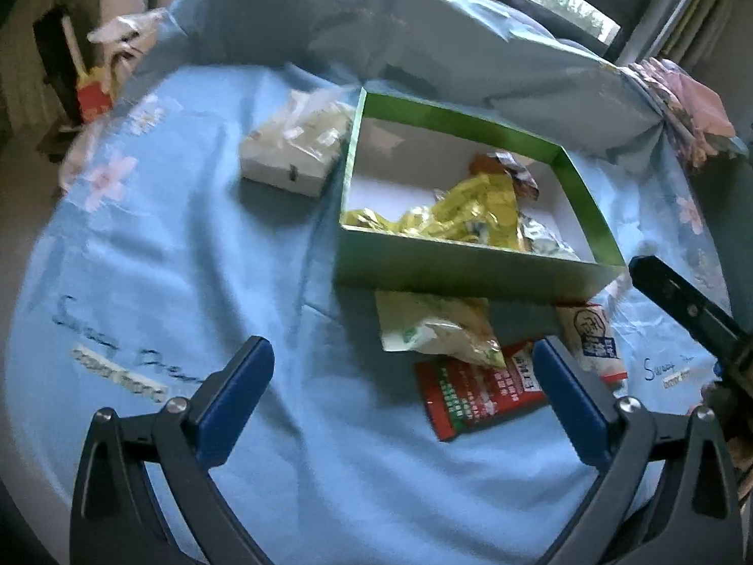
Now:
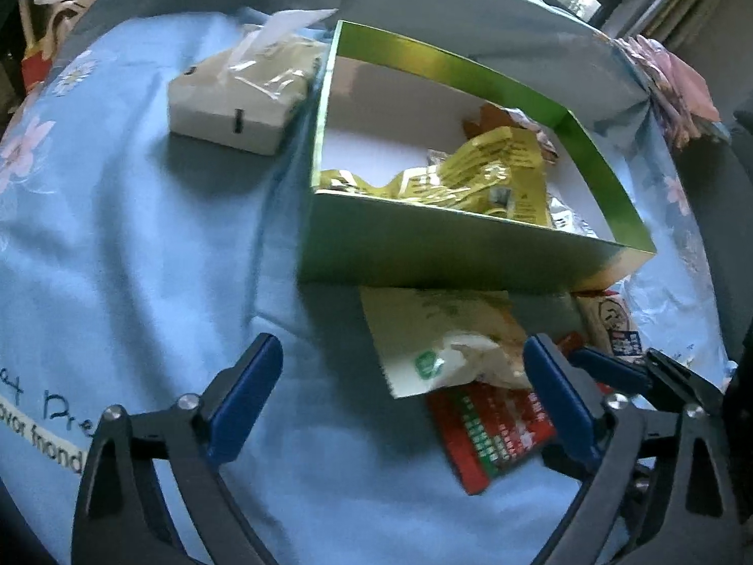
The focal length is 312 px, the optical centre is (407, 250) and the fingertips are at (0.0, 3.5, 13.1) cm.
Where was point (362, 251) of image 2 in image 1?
[375, 267]
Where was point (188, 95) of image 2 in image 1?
[256, 154]
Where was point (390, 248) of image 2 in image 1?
[392, 263]
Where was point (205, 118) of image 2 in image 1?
[268, 170]
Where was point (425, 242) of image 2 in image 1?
[414, 260]
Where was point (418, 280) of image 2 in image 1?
[414, 287]
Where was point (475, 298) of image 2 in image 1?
[456, 301]
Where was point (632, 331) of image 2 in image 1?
[607, 337]
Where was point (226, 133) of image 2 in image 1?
[284, 180]
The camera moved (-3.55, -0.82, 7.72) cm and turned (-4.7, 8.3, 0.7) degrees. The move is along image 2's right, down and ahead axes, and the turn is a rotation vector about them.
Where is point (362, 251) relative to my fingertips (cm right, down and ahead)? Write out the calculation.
Match in image 1: (375, 267)
Lens distortion: small
Corrected for the turn = (375, 267) rotated by (4.7, -8.3, -0.7) degrees = (328, 242)
Shift in x = 328 - 362 = -34 px
Pixels from centre = 328 - 407 = -79 px
Depth = (focal length * move right - pixels from centre * move ahead) / shift = (312 * (-3.55) - (-79) * 7.72) / (-34) = (-1107.6 - (-609.88)) / (-34) = -497.72 / (-34) = 14.6 cm
Right of the camera = (x - centre x) * depth / focal length = (362 - 407) * 14.6 / 312 = -2.1 cm
Down from the camera = (y - centre y) * depth / focal length = (251 - 250) * 14.6 / 312 = 0.0 cm
From the fingertips = (right, down, depth) - fingertips = (-2.1, 0.0, 14.6) - (0.0, 3.5, 13.1) = (-2.1, -3.5, 1.5) cm
Would closing now pinch that exact spot? no
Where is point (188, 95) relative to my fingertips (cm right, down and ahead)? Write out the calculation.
Match in image 1: (256, 154)
Lens distortion: too large to triangulate
Depth ~ 14.1 cm
Right of the camera ~ -13.8 cm
Down from the camera ~ -9.7 cm
From the fingertips = (right, down, depth) - fingertips = (-13.8, -9.7, 14.1) - (0.0, 3.5, 13.1) = (-13.8, -13.2, 1.0) cm
Would closing now pinch that exact spot? no
